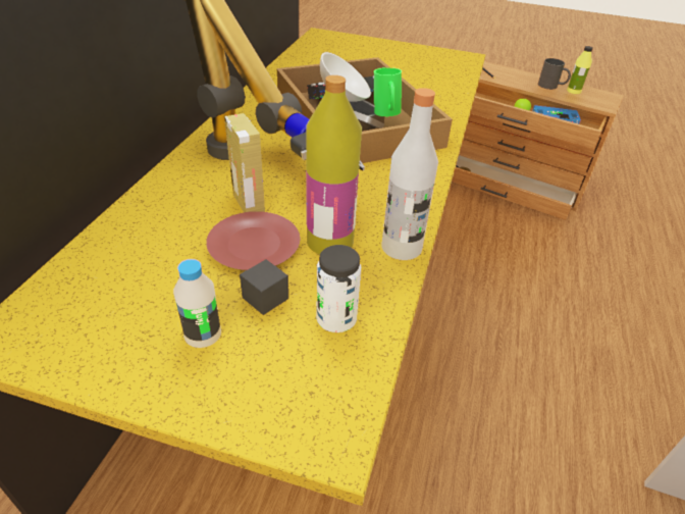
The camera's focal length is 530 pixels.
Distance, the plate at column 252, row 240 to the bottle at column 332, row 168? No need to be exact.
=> 23 cm.
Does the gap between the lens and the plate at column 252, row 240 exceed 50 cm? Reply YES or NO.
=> YES.
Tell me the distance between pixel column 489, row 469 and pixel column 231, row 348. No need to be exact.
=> 86 cm.
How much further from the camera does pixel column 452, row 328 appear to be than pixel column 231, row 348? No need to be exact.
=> 90 cm.
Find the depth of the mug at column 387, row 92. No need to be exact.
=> 125 cm.
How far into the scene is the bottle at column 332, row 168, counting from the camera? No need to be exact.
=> 83 cm.
